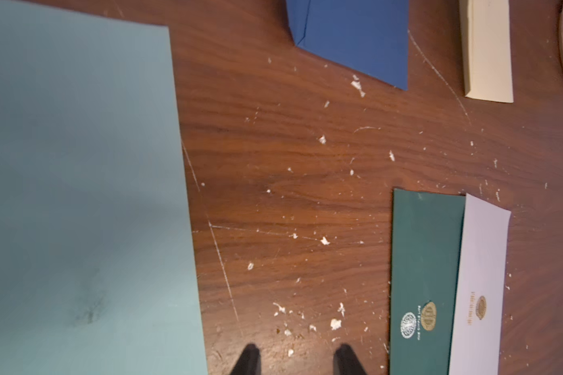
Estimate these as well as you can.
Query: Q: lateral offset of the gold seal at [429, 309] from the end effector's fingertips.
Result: right 5.0 in
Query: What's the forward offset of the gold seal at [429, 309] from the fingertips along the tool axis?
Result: about 4.8 in
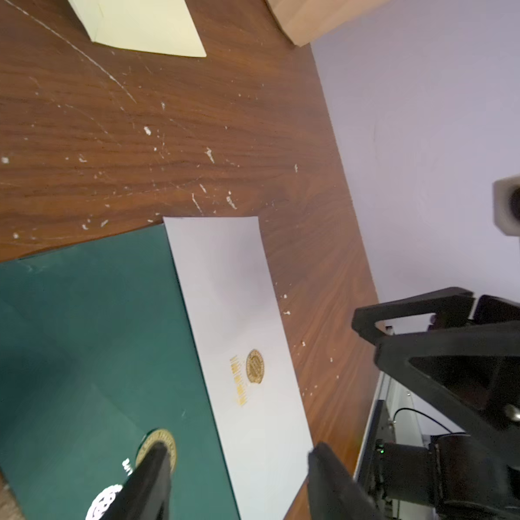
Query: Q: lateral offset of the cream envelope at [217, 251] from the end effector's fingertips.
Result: left 0.6 in
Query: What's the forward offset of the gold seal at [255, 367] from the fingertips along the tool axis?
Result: about 4.4 in
